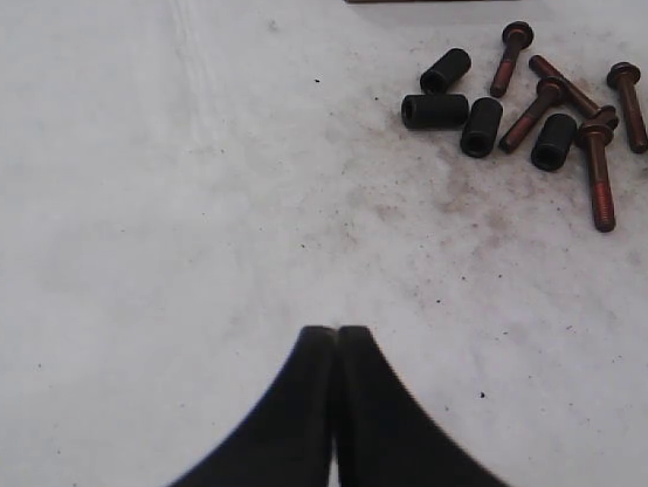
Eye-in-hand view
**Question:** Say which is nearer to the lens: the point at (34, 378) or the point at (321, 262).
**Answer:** point at (34, 378)

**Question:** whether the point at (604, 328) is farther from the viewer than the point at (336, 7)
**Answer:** no

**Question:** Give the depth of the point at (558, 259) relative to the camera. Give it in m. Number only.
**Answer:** 0.275

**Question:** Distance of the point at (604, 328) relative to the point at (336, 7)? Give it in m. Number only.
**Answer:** 0.256

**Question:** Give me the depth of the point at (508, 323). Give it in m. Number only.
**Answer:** 0.246

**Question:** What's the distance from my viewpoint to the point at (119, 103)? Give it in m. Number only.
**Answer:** 0.281

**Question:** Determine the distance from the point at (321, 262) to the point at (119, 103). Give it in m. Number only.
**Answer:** 0.130

